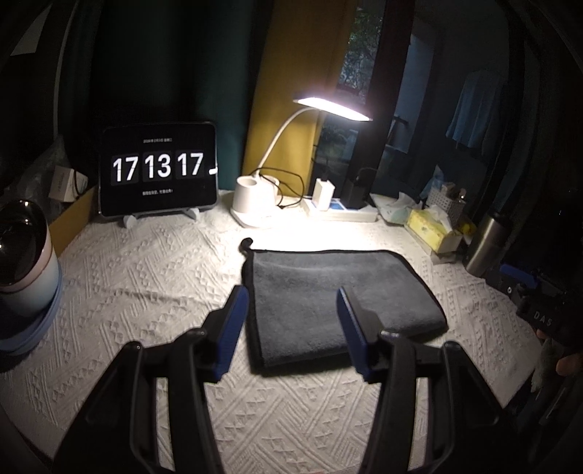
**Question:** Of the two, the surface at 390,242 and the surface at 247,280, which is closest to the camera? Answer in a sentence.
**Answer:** It's the surface at 247,280.

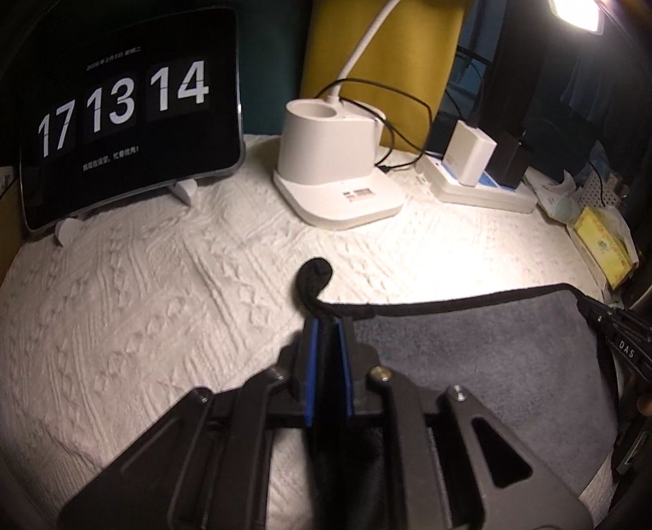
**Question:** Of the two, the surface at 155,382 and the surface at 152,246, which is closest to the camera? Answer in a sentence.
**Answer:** It's the surface at 155,382.

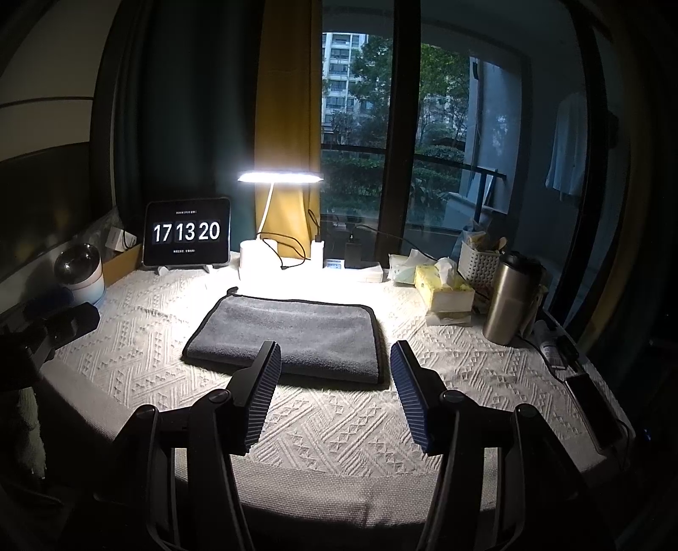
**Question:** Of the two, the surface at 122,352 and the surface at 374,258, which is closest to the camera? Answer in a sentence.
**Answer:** It's the surface at 122,352.

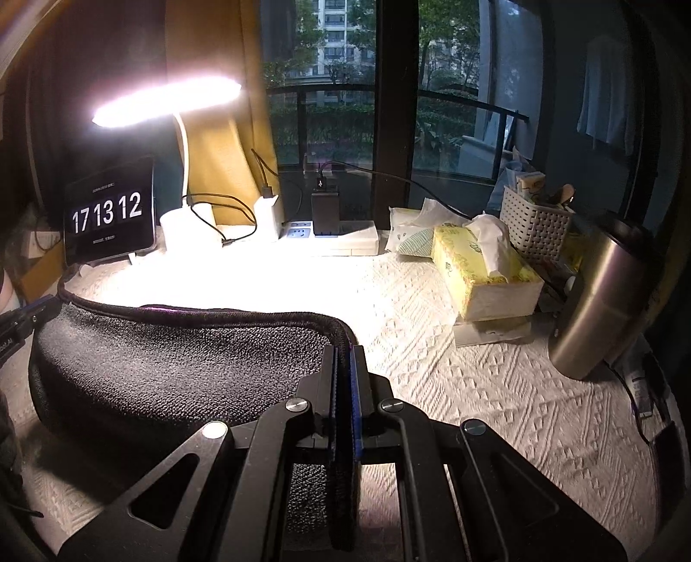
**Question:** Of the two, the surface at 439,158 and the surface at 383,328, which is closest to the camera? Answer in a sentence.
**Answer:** It's the surface at 383,328.

